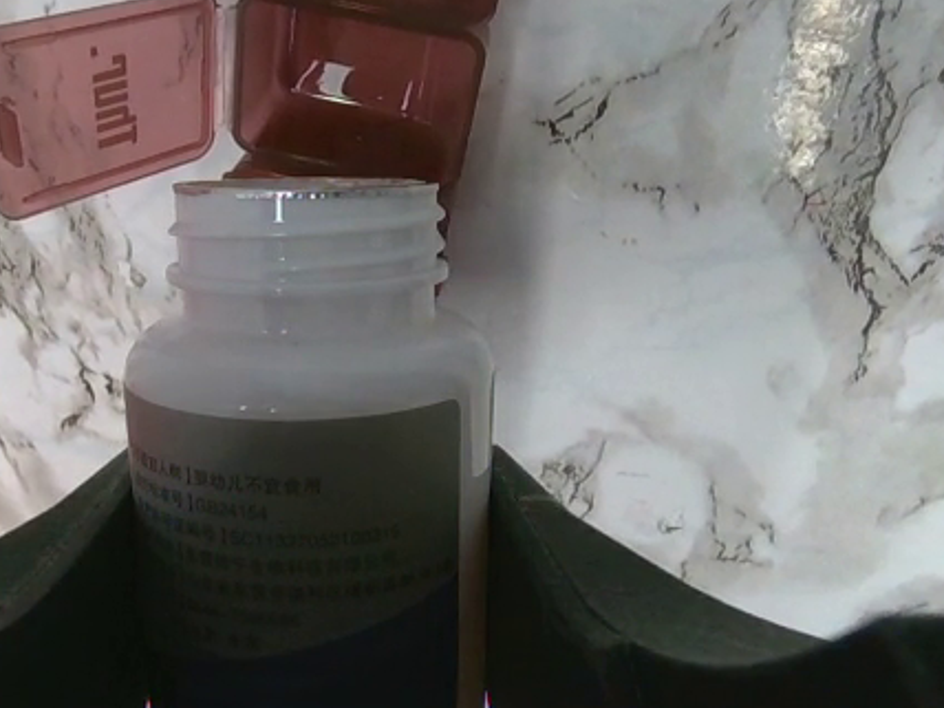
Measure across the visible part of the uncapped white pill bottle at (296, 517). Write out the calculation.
Physical size ≈ 4.5 cm
Edges: (135, 517), (488, 517)
Apparent size = 488 − 135 = 353 px
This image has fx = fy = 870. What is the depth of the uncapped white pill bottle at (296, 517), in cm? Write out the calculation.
Depth = focal length × physical size ÷ apparent size = 870 × 4.5 ÷ 353 = 11.1 cm
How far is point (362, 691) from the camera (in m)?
0.11
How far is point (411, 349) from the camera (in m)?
0.10
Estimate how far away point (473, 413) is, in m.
0.11
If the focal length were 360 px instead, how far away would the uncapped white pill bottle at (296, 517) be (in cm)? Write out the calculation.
Depth = focal length × physical size ÷ apparent size = 360 × 4.5 ÷ 353 = 4.6 cm
